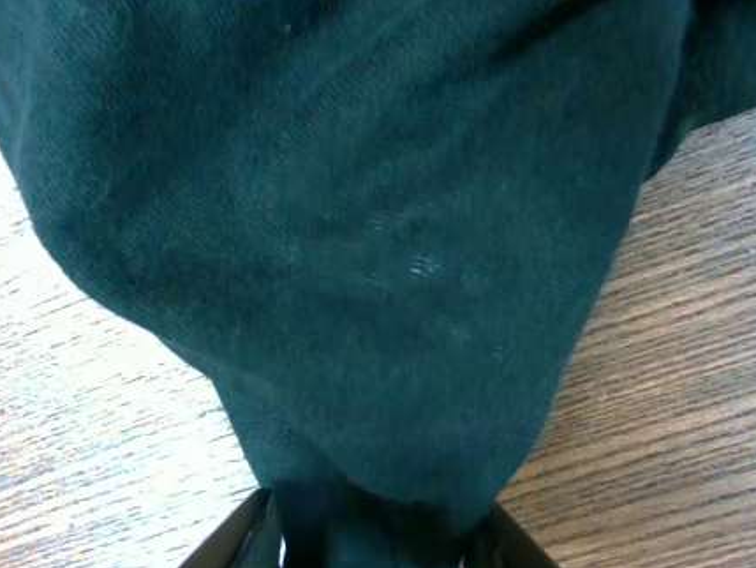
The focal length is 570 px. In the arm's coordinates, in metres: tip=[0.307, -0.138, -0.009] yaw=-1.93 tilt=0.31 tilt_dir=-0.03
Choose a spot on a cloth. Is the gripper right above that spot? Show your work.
Cloth: at (330, 173)
Going straight down, the gripper lands at: (369, 516)
Error right in the image ≈ -0.004 m
Error up in the image ≈ 0.055 m
Image right, in the arm's axes = (cos(yaw), sin(yaw)) = (cos(-1.93), sin(-1.93)) = (-0.352, -0.936)
Image up, in the arm's axes = (-sin(yaw), cos(yaw)) = (0.936, -0.352)
Move = error right * image right + error up * image up = -0.004 * (-0.352, -0.936) + 0.055 * (0.936, -0.352) = (0.053, -0.016) m
Goal = tip + move = (0.307, -0.138) + (0.053, -0.016) = (0.360, -0.154) m
Distance to move = sqrt(0.053^2 + (-0.016)^2) = 0.055 m
Lined up (within 0.02 m)? 0.055 >= 0.02, so no
